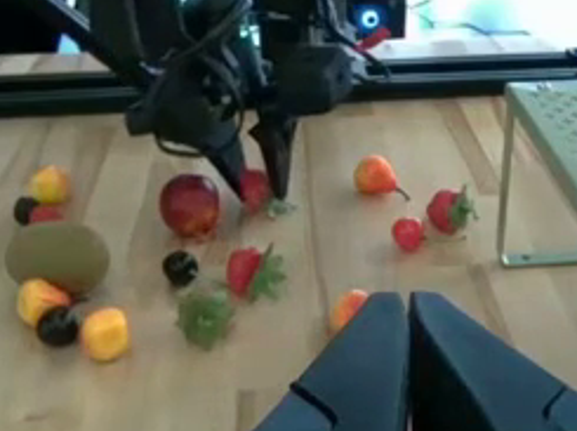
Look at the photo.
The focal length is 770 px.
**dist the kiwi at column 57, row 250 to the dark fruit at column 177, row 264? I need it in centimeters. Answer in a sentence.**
A straight line from the kiwi at column 57, row 250 to the dark fruit at column 177, row 264 would be 8.0 centimeters long.

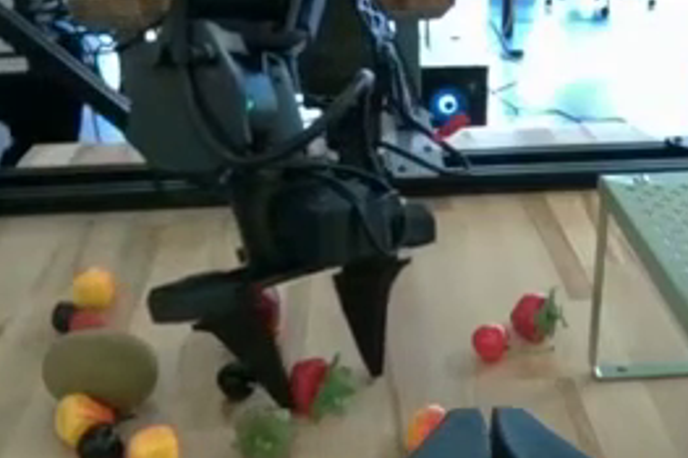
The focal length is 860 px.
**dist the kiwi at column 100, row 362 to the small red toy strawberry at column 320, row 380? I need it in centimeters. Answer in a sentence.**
A straight line from the kiwi at column 100, row 362 to the small red toy strawberry at column 320, row 380 would be 13.2 centimeters long.

